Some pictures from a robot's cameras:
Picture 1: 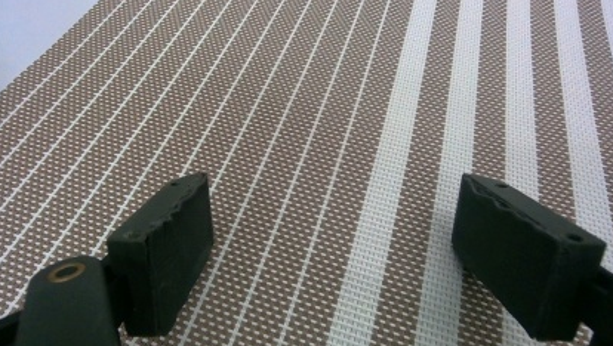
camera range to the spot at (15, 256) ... 10cm
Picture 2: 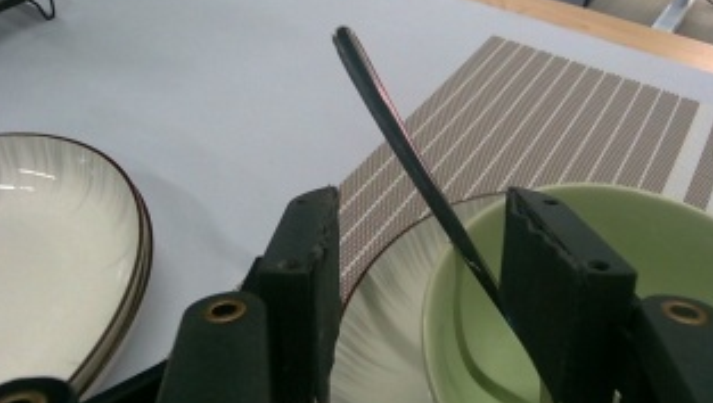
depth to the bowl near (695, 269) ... 17cm
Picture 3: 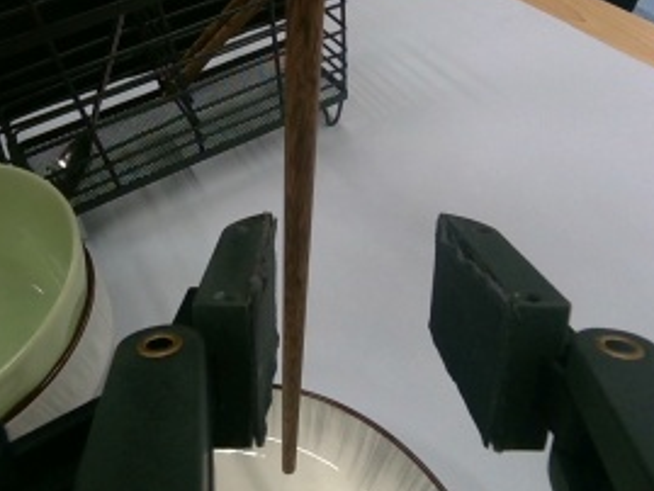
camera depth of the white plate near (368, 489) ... 20cm
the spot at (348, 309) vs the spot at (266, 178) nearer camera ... the spot at (348, 309)
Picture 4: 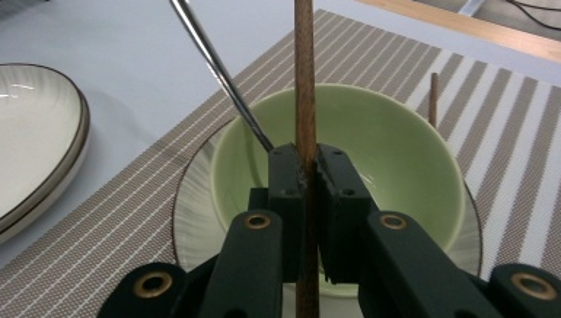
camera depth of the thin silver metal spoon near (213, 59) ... 17cm
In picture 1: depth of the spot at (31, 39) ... 15cm
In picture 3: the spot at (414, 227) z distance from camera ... 30cm
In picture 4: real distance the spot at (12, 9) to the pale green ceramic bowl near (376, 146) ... 50cm
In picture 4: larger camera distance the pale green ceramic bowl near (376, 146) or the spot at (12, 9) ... the spot at (12, 9)
